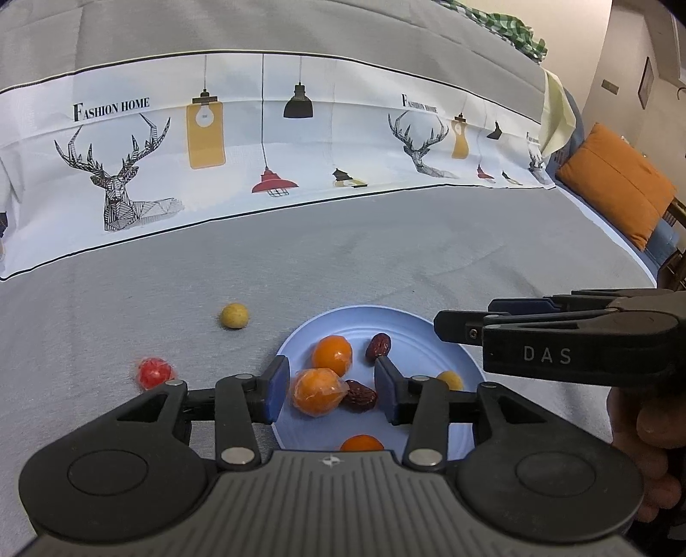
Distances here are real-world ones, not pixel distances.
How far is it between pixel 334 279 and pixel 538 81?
1.113m

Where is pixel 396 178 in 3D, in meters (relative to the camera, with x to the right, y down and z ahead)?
(0.129, -0.222, 0.621)

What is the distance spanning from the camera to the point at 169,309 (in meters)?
0.299

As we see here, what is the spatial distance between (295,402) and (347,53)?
1.939 ft

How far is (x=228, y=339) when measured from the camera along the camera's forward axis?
0.955ft

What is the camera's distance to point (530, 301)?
178mm

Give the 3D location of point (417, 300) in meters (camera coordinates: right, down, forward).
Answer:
(0.101, 0.018, 0.376)

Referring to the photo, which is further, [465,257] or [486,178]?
[486,178]

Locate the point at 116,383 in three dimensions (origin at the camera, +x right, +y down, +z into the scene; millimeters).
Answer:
(-191, 86, 225)

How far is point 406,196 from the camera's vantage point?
577mm

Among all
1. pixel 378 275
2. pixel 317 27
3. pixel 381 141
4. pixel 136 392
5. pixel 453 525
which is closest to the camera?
pixel 453 525

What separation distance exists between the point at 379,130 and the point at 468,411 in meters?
0.639

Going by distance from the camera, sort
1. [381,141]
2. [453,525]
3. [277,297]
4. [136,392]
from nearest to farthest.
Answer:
[453,525], [136,392], [277,297], [381,141]

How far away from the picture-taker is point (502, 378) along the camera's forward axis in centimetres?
30.9

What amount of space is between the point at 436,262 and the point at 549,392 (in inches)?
9.47

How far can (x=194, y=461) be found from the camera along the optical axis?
0.055m

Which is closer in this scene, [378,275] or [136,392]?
[136,392]

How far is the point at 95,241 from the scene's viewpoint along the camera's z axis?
0.339 meters

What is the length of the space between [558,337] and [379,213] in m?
0.437

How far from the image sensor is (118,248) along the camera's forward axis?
34.1 centimetres

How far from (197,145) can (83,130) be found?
0.200 m

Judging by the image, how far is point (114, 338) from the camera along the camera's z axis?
0.838 feet

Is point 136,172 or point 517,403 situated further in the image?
point 136,172
